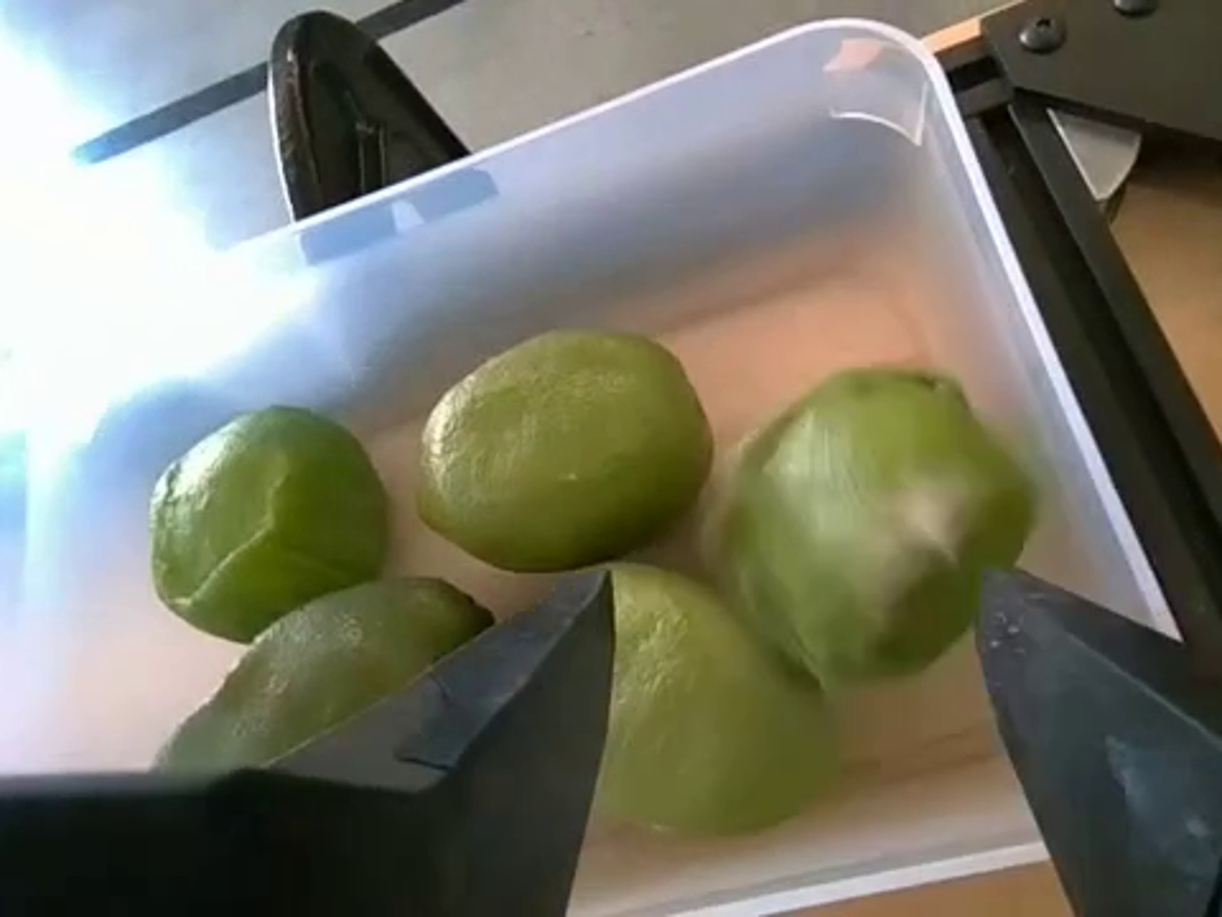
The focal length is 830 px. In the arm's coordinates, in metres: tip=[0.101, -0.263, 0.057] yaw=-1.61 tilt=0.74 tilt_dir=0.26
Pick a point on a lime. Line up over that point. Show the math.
Lime: pixel (877, 520)
Spot straight below the gripper: (837, 624)
Error right in the image ≈ 0.007 m
Error up in the image ≈ 0.014 m
Image right, in the arm's axes = (cos(yaw), sin(yaw)) = (cos(-1.61), sin(-1.61)) = (-0.039, -0.999)
Image up, in the arm's axes = (-sin(yaw), cos(yaw)) = (0.999, -0.039)
Move = error right × image right + error up × image up = 0.007 × (-0.039, -0.999) + 0.014 × (0.999, -0.039) = (0.014, -0.008) m
Target = tip + move = (0.101, -0.263) + (0.014, -0.008) = (0.115, -0.271) m
Distance to move = √(0.014² + (-0.008)²) = 0.016 m
Lined up to begin with (within 0.02 m)? 0.016 < 0.02, so yes
